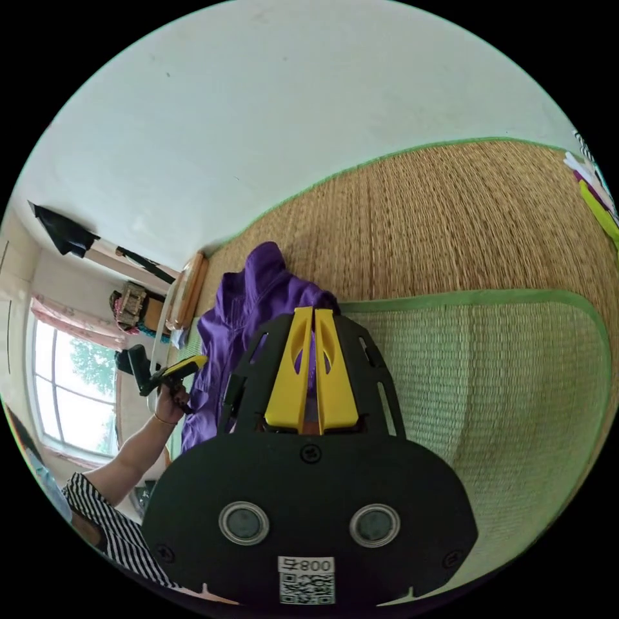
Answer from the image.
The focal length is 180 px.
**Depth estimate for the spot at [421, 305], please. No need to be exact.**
17 cm

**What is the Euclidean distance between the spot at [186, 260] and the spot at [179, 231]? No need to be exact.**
29 cm

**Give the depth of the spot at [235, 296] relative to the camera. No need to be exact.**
42 cm

